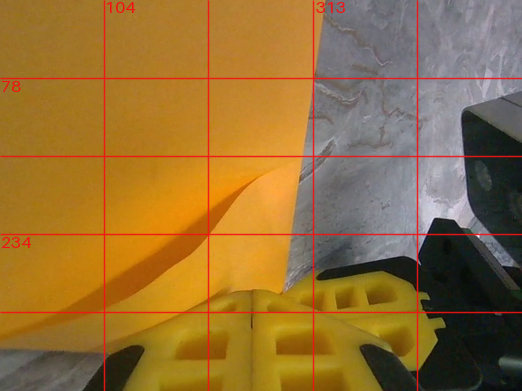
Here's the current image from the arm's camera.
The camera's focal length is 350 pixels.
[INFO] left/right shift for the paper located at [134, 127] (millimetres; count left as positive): +24
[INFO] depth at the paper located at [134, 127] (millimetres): 70
